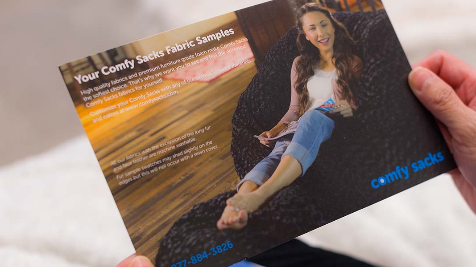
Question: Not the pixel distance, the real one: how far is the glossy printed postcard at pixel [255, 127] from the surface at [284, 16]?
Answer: 8.4 cm

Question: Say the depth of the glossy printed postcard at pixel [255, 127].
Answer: 43.0 cm

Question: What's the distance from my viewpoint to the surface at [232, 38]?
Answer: 43.6 cm

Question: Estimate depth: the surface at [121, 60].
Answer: 41.0 cm

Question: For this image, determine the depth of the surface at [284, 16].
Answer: 44.8 cm

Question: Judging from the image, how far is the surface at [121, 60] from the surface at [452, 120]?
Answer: 23.0 cm

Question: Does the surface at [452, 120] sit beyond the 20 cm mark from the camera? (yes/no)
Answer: yes

